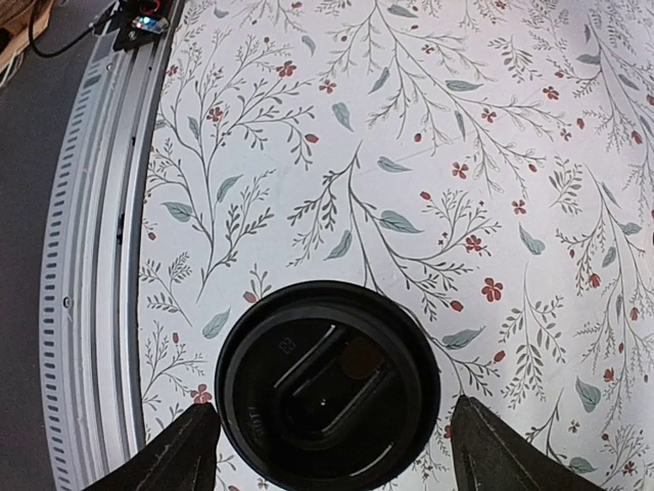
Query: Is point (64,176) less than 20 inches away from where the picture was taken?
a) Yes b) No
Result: a
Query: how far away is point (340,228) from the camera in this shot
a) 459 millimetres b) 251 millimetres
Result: b
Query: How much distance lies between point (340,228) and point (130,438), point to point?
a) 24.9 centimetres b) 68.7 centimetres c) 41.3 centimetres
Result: a
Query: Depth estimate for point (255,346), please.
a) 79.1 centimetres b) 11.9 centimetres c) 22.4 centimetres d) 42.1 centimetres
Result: b
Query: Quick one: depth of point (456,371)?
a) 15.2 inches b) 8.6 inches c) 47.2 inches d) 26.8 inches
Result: b
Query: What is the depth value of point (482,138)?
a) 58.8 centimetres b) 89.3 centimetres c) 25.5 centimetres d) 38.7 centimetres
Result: c
